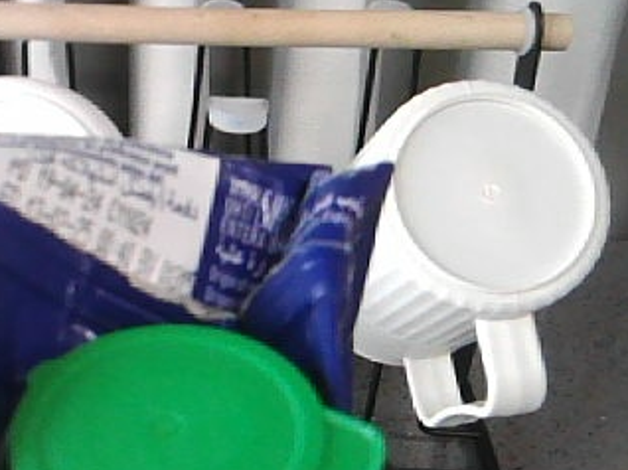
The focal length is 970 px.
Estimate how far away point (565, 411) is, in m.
0.436
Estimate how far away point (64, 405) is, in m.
0.088
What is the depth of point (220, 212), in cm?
10.3
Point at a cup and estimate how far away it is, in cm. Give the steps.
Position in the image: (490, 230)
Edges: (481, 81), (481, 417)
Size in the image = 417 - 81 = 336 px
Physical size ≈ 10.9 cm
Distance from the camera = focal length * physical size / size in the image = 970 * 10.9 / 336 = 31.5 cm
